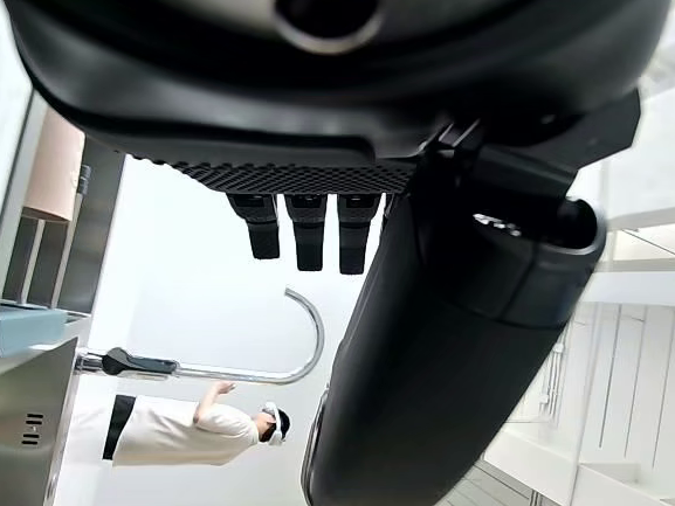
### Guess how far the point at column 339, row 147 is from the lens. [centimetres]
approximately 6.7 cm

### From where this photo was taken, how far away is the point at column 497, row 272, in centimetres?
approximately 6.5 cm

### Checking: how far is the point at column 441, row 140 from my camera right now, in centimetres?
approximately 6.6 cm

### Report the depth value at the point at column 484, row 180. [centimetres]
approximately 6.5 cm

